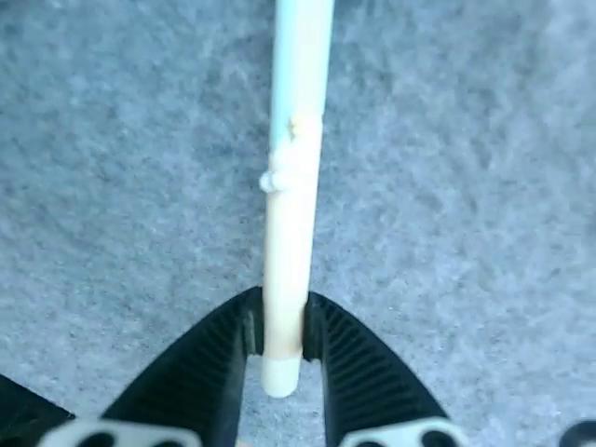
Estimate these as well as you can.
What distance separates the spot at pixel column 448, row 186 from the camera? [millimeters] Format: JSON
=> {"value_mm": 131}
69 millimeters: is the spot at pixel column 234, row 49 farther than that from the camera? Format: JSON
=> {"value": true}
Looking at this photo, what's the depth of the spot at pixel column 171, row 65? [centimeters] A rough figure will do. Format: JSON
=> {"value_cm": 12}
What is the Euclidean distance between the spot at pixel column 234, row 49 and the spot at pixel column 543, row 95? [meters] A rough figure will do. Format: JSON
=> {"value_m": 0.08}
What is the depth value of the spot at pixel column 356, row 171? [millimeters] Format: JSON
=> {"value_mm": 130}
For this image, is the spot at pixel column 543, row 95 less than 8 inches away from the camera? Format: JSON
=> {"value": true}
